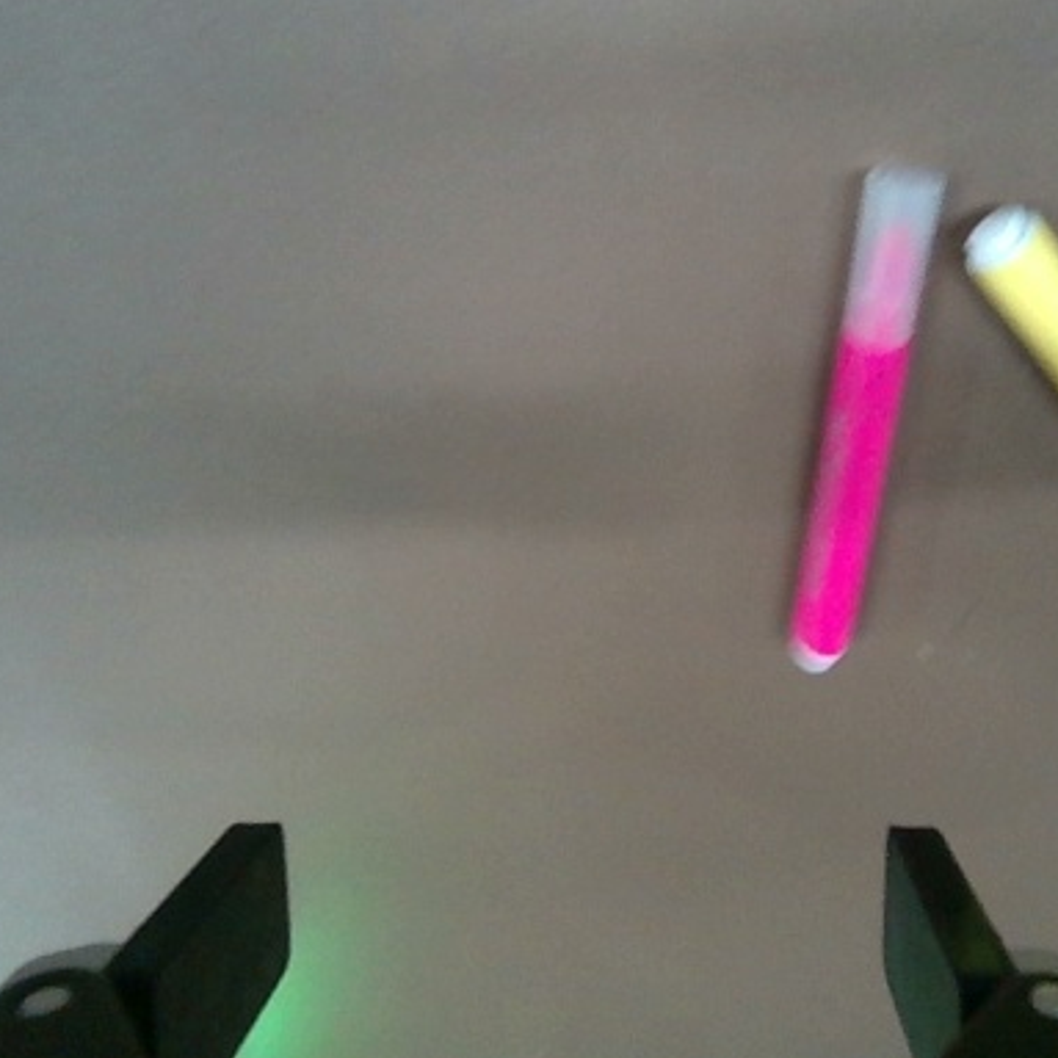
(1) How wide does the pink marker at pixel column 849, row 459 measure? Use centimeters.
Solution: 1.7 centimeters
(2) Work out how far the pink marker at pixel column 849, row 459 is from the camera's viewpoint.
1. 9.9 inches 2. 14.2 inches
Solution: 1.
